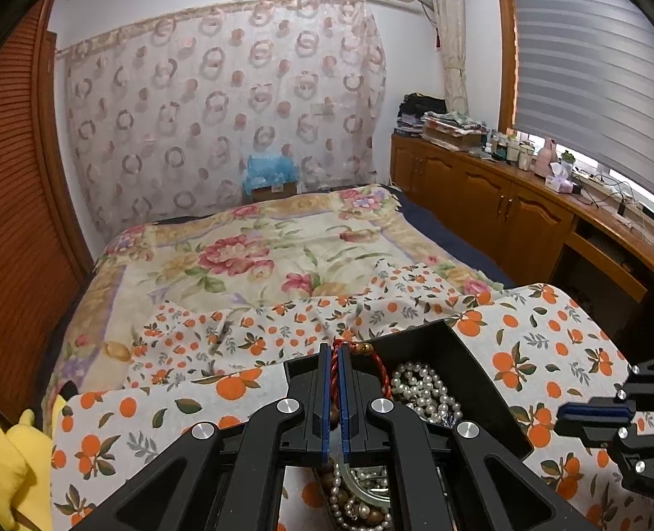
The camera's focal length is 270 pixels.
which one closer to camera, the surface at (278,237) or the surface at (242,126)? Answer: surface at (278,237)
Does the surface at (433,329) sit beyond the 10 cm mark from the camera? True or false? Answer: True.
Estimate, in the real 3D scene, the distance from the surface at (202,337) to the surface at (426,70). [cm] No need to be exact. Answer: 236
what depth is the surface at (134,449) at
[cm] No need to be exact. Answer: 15
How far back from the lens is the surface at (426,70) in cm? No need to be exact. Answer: 171
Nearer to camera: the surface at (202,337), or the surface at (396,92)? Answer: surface at (202,337)
